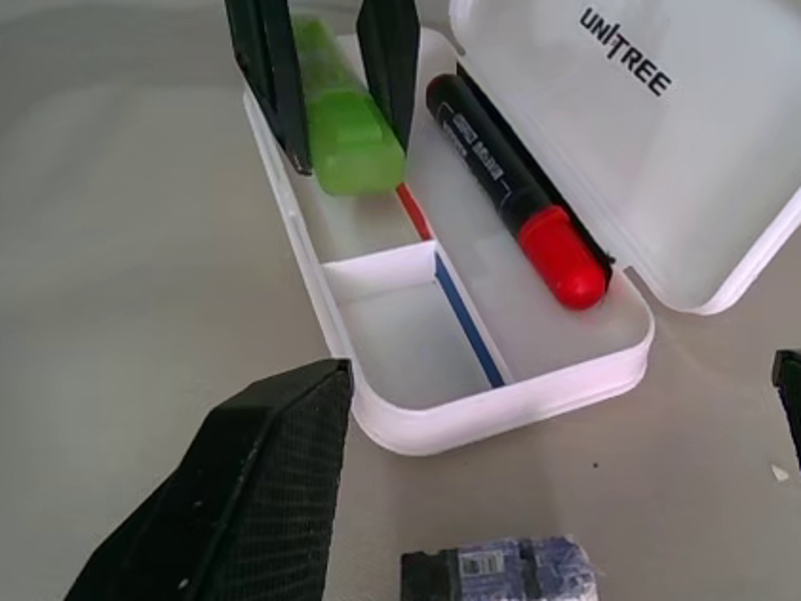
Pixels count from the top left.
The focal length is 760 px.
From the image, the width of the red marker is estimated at 1.5 cm.
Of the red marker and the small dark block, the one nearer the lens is the small dark block.
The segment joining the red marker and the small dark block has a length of 13.8 cm.
